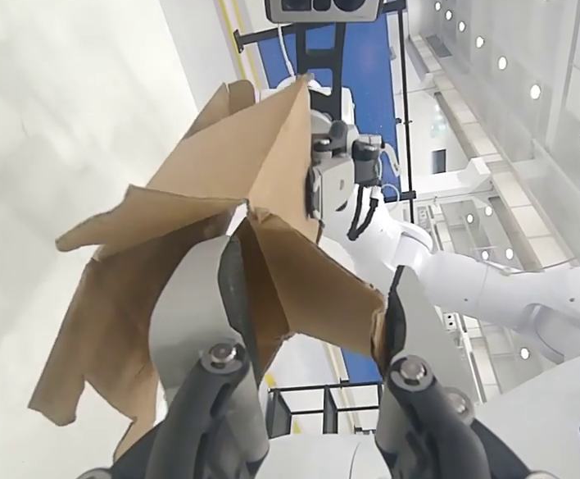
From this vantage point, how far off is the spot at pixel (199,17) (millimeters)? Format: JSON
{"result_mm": 2359}
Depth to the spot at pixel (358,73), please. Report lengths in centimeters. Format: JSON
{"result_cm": 284.4}
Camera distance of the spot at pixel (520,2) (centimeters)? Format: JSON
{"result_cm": 555.9}
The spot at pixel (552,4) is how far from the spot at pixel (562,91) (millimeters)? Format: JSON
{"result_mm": 1104}
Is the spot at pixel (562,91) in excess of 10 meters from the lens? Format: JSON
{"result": false}
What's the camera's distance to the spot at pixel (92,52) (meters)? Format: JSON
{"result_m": 0.410}
